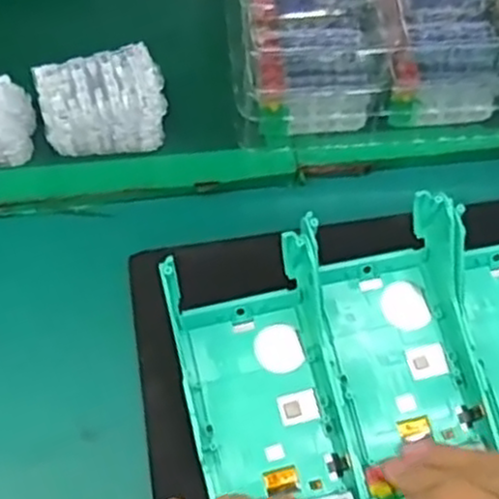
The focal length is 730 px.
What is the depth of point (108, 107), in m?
0.41
